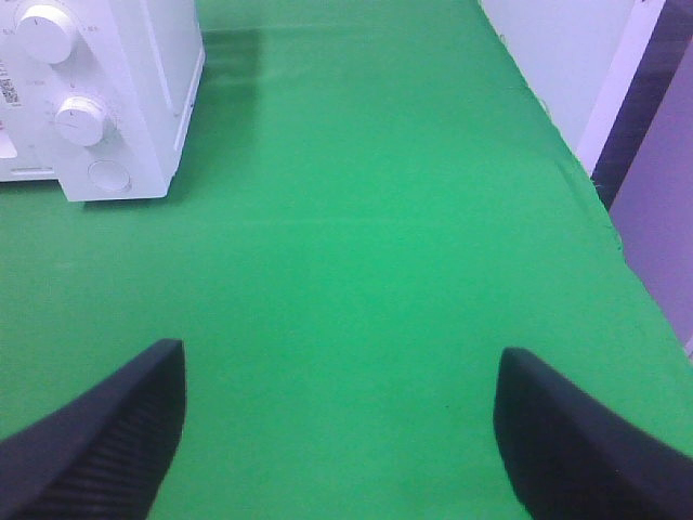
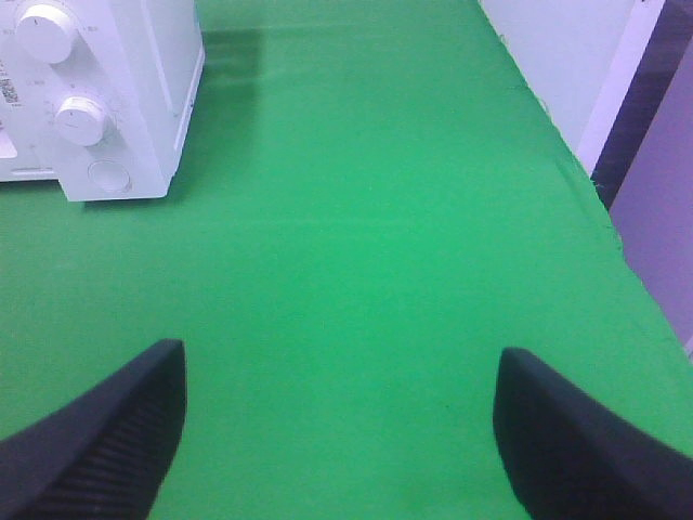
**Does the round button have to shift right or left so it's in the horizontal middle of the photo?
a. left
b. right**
b

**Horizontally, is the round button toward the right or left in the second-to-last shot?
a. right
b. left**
b

